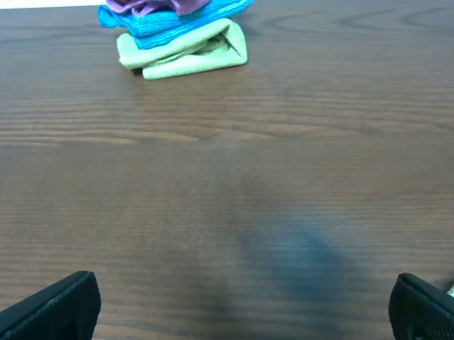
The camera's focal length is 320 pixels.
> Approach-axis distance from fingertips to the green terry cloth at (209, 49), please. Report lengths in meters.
Approx. 0.348 meters.
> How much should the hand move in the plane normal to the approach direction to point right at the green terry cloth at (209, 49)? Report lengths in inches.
Move the gripper 1.5 inches left and 1.6 inches up.
